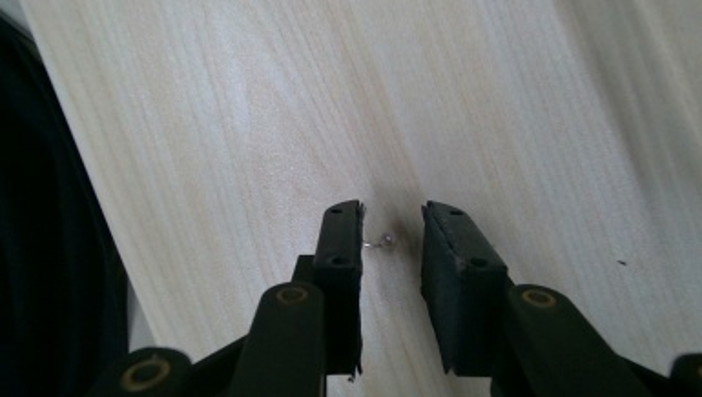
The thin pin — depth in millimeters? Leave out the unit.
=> 121
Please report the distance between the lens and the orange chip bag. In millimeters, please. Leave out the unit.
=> Orange chip bag not found
